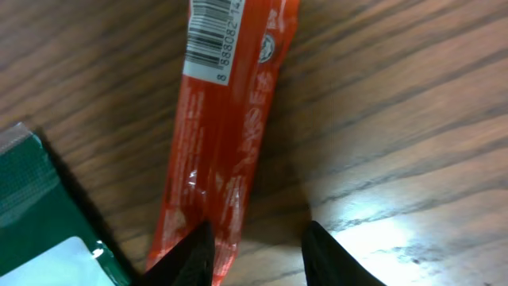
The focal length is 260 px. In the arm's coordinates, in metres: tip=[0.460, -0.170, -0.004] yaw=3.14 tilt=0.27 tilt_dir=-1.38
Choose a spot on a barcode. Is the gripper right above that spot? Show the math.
Barcode: pixel (211, 32)
Where the gripper would land: (253, 229)
Error right in the picture ≈ -0.014 m
Error up in the picture ≈ 0.070 m
Picture right, in the arm's axes = (cos(yaw), sin(yaw)) = (cos(3.14), sin(3.14)) = (-1.000, 0.002)
Picture up, in the arm's axes = (-sin(yaw), cos(yaw)) = (-0.002, -1.000)
Move = error right × picture right + error up × picture up = -0.014 × (-1.000, 0.002) + 0.070 × (-0.002, -1.000) = (0.014, -0.070) m
Goal = tip + move = (0.460, -0.170) + (0.014, -0.070) = (0.474, -0.240) m
Length of the move = √(0.014² + (-0.070)²) = 0.071 m
Lined up (within 0.02 m)? 0.071 ≥ 0.02, so no
